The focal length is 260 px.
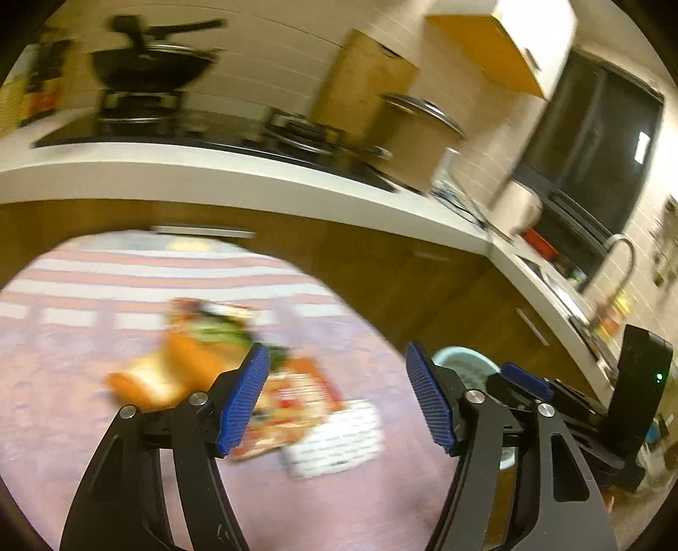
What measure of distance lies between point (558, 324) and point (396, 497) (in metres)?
0.61

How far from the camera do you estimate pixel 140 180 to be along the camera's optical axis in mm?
222

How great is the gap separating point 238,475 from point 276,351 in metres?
0.11

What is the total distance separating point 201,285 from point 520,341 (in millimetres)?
762

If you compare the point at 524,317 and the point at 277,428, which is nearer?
the point at 277,428

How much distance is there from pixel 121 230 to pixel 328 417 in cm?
34.3

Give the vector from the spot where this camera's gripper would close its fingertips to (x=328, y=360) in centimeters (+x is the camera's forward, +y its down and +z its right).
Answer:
(13.4, 4.8, -1.0)

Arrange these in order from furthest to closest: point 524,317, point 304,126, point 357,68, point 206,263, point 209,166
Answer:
point 357,68 → point 524,317 → point 304,126 → point 206,263 → point 209,166

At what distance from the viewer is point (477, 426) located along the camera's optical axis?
0.06 m

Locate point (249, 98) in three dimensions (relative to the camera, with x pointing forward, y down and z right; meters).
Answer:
(0.637, -0.575, -0.280)

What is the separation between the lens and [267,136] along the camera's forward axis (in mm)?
480

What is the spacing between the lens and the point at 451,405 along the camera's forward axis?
7.2cm

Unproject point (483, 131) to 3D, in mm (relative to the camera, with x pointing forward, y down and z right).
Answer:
(939, -709, 684)

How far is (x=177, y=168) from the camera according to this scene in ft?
0.78

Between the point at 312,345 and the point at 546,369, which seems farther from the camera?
the point at 546,369

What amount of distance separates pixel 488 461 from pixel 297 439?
0.16 m

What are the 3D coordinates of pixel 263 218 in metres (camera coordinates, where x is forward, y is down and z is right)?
(0.356, -0.090, -0.108)

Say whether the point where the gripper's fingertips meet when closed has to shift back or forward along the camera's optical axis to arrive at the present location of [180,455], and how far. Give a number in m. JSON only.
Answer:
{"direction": "back", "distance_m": 0.083}

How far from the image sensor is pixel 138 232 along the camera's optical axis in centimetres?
26.7

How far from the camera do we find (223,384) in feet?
0.27

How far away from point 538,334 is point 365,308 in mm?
491

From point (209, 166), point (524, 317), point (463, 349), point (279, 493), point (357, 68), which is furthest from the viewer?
point (357, 68)

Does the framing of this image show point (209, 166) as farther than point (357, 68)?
No

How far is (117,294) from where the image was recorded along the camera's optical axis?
0.20m

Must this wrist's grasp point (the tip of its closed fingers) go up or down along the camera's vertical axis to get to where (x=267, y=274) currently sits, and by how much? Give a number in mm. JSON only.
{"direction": "up", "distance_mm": 44}

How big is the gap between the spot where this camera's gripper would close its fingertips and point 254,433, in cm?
10.4

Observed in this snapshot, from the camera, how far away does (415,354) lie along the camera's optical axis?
104mm
